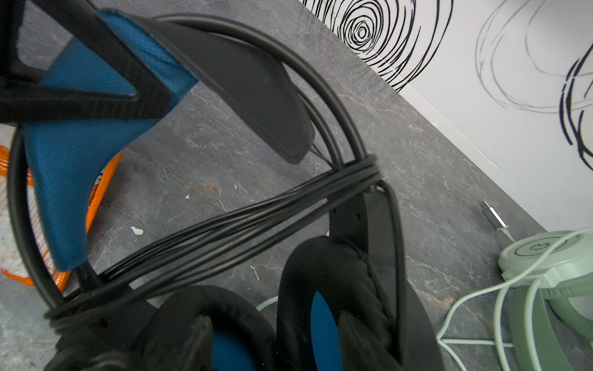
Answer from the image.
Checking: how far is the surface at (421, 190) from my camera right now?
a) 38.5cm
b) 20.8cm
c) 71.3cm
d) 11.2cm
a
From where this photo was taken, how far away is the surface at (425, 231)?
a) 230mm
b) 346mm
b
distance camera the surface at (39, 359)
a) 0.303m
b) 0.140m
b
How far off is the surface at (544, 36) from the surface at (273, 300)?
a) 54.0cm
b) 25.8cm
a
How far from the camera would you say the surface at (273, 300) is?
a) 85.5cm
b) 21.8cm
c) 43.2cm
b
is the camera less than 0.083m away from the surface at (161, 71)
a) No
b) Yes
a
